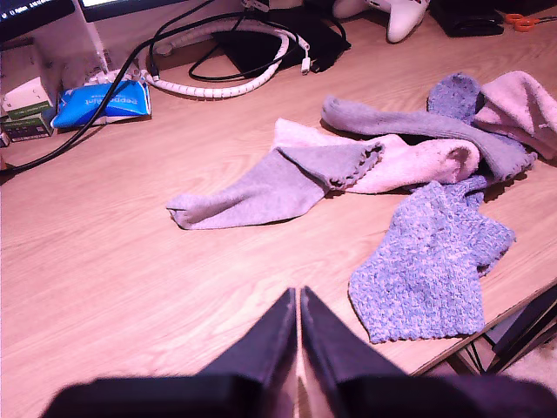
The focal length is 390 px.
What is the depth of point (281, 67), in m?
0.59
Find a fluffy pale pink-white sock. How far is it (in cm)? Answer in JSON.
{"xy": [446, 161], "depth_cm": 36.9}
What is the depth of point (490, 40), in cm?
62.0
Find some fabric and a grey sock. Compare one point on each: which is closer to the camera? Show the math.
Fabric: pixel (416, 289), depth ≈ 30.3 cm
Grey sock: pixel (345, 115), depth ≈ 45.2 cm
Comparison: 30.3 < 45.2
Answer: fabric
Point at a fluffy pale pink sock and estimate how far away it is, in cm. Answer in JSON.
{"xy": [519, 111], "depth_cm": 41.7}
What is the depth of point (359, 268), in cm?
32.4
